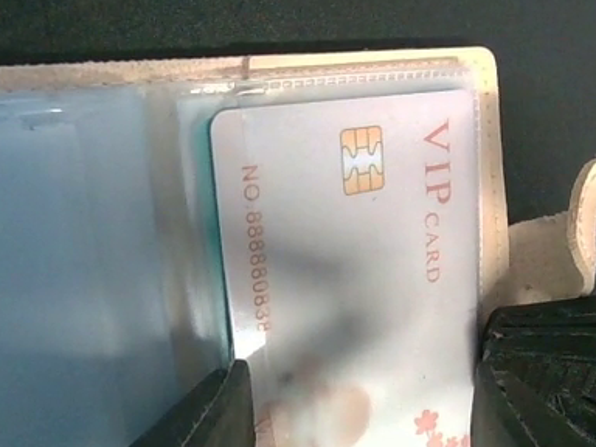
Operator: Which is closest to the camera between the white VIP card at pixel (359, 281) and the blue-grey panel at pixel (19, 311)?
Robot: the blue-grey panel
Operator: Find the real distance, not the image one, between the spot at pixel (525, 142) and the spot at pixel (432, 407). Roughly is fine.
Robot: 6 cm
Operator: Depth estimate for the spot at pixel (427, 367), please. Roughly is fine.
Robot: 12 cm
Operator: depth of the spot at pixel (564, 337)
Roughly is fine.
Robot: 12 cm
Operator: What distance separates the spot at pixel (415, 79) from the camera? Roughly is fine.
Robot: 11 cm
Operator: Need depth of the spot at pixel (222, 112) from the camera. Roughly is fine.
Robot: 9 cm
